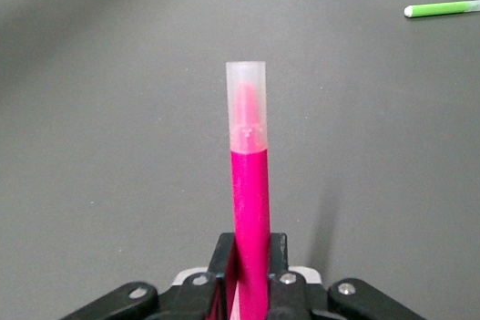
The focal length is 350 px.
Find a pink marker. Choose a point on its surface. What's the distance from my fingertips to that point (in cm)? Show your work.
Where the fingertips would meet: pixel (254, 271), depth ≈ 16.4 cm
Pink marker: pixel (247, 75), depth ≈ 12.8 cm
Forward = object depth - fingertip depth = 12.8 - 16.4 = -3.6 cm
Right of the fingertips ≈ 0.0 cm
Down from the fingertips ≈ -8.5 cm
Total distance = sqrt(forward^2 + right^2 + down^2) = sqrt((-3.6)^2 + 0.0^2 + (-8.5)^2) = 9.2 cm
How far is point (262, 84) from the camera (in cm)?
13.2
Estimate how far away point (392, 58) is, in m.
0.445
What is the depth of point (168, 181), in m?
0.312
